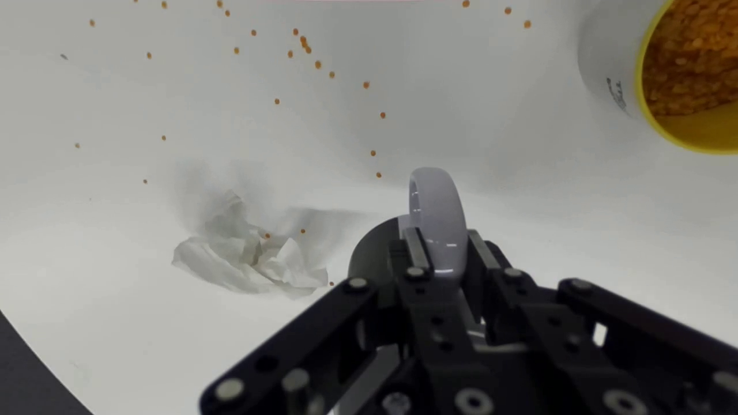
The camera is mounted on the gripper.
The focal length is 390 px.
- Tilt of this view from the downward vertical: 28°
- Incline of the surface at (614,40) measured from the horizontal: 89°
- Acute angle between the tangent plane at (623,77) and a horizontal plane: 90°
